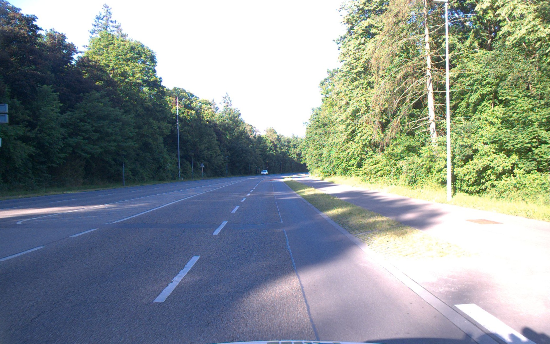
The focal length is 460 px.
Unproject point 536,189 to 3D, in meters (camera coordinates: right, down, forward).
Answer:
(8.72, 0.66, 15.72)

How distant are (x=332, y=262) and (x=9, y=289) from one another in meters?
4.89

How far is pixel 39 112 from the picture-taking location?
37.7 meters

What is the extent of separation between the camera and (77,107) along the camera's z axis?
141 feet

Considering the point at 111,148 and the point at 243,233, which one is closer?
the point at 243,233

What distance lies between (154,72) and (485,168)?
168 feet

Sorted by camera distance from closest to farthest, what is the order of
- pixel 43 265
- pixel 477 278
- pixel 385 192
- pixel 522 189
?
1. pixel 477 278
2. pixel 43 265
3. pixel 522 189
4. pixel 385 192

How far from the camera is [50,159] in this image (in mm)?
38922

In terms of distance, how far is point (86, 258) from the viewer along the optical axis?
8202 millimetres

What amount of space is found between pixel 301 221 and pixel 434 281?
26.6 feet

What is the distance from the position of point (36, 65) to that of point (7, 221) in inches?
1099

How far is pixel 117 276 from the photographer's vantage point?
22.2ft

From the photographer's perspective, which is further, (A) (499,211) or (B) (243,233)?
(A) (499,211)

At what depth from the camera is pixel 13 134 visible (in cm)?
3079

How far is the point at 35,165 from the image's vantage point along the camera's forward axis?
37.7 metres

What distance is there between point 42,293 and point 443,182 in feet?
73.0

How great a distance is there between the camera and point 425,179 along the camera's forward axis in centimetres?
2736

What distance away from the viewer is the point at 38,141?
36.1 meters

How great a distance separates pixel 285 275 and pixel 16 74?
36.6 metres

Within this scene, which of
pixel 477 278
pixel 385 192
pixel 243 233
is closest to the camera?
pixel 477 278

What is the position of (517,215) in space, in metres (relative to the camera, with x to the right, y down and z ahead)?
(7.37, 1.37, 14.34)

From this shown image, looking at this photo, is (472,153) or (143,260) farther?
(472,153)

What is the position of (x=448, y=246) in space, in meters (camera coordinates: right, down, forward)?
(3.39, 1.47, 9.27)
